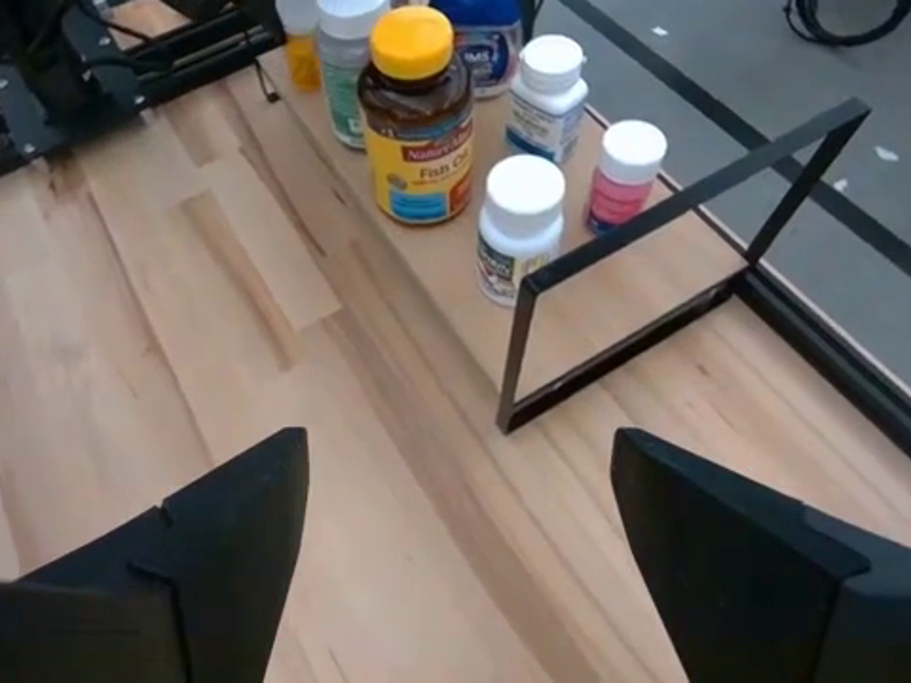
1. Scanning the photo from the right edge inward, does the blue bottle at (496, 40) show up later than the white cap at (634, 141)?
Yes
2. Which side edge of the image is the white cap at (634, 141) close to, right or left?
Right
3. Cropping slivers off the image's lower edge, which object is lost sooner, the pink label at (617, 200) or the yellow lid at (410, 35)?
The pink label
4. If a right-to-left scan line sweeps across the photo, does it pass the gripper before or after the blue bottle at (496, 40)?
After
